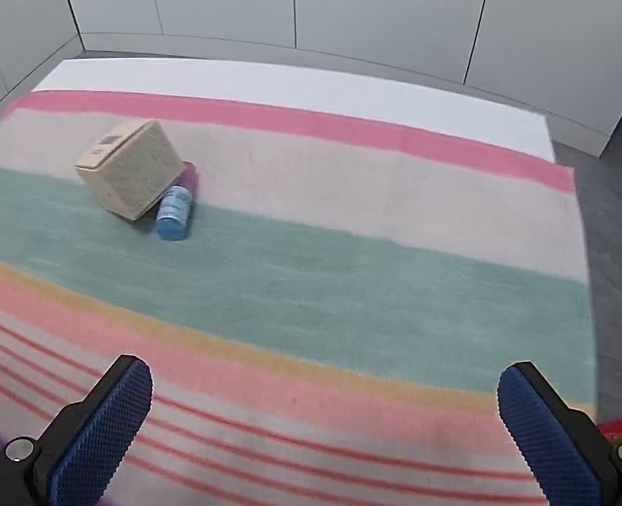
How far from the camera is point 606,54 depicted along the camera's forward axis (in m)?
0.720

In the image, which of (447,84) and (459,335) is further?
(447,84)

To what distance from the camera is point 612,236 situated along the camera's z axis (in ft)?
2.654

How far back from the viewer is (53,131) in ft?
1.074

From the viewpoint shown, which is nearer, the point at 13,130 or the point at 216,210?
the point at 216,210

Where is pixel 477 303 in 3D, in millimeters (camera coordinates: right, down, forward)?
(98, 30, 231)

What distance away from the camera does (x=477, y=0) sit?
0.767m

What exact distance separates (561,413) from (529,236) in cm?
20.8

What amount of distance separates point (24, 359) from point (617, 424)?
0.663m

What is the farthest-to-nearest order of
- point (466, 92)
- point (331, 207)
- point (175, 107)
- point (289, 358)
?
point (466, 92) → point (175, 107) → point (331, 207) → point (289, 358)

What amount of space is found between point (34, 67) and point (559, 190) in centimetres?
154.7

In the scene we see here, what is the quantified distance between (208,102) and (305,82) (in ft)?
0.287

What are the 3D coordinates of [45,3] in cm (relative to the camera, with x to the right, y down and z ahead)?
(-92.4, -84.5, 103.1)

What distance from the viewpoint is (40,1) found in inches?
39.59

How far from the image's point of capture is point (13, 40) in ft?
3.219

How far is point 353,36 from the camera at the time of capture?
97.0 cm

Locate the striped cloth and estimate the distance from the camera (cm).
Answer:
[320, 289], 23.9 cm

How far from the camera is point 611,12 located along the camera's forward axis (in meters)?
0.632
